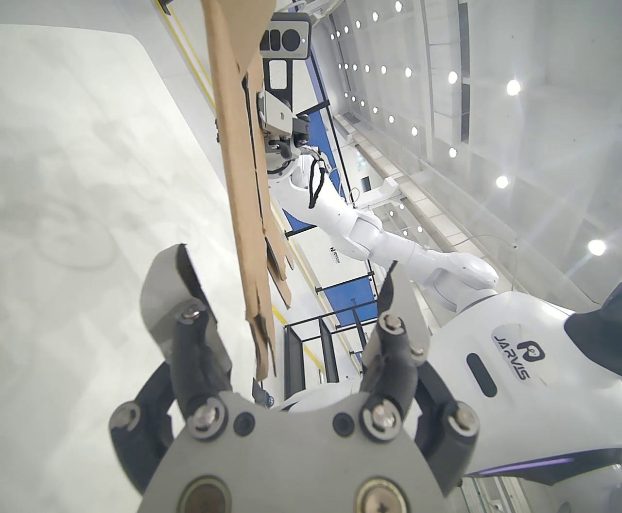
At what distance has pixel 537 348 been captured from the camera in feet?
1.051

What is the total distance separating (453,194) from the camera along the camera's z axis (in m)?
4.214

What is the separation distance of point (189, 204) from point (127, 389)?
32.0 centimetres

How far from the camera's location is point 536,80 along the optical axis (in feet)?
7.514

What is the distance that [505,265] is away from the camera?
12.360 feet

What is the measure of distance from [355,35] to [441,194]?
398.5 centimetres

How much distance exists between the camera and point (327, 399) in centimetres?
53.3

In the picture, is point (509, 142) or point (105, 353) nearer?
point (105, 353)

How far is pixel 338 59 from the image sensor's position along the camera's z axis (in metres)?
5.405

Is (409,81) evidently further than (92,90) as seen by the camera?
Yes

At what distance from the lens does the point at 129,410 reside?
0.069 metres

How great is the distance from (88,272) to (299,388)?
2120 millimetres

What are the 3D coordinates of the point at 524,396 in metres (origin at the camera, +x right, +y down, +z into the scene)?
(0.318, 0.190, 0.298)

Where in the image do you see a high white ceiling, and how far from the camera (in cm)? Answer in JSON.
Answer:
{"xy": [534, 146], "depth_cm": 264.6}

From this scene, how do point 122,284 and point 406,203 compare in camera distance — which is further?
point 406,203

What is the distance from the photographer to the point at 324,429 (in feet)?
0.185

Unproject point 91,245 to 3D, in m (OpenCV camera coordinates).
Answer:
(-0.217, -0.016, 0.235)

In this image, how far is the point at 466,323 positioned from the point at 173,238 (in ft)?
1.755
